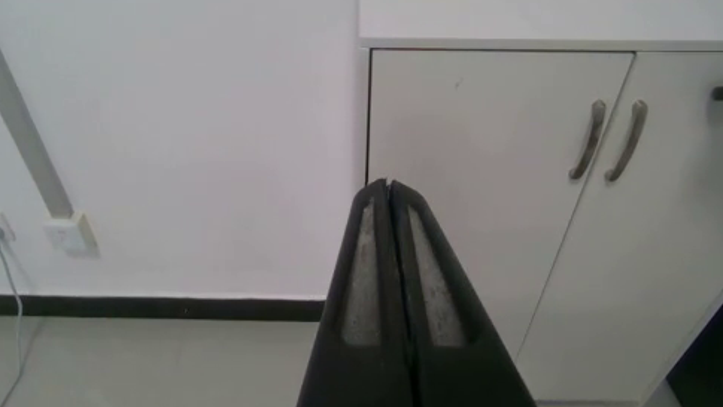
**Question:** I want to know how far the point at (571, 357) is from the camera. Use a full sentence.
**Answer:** From the viewpoint of this photo, the point at (571, 357) is 0.656 m away.

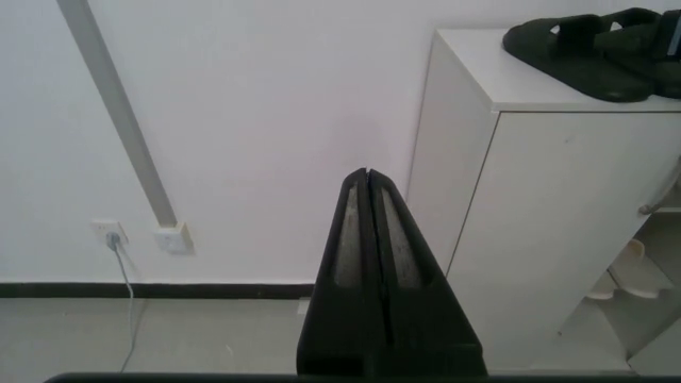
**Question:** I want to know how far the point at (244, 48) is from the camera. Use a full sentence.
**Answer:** From the viewpoint of this photo, the point at (244, 48) is 0.491 m away.

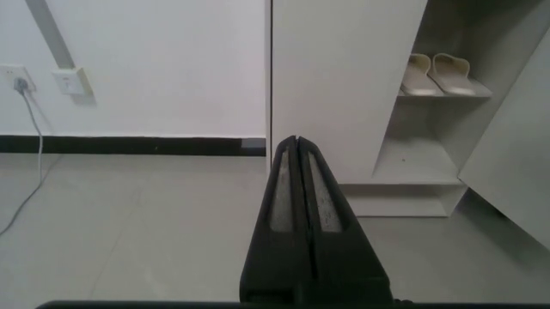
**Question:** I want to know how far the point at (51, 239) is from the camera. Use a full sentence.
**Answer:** From the viewpoint of this photo, the point at (51, 239) is 0.622 m away.

